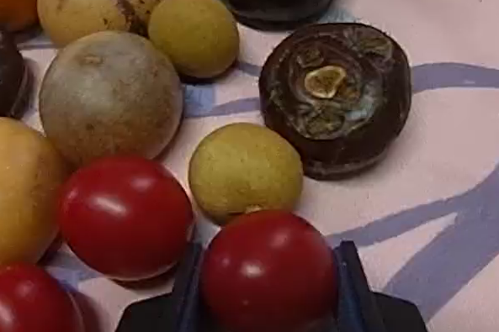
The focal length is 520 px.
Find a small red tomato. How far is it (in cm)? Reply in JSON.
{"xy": [268, 271], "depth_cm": 10.0}
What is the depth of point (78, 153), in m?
0.126
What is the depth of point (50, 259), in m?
0.128
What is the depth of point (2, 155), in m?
0.113
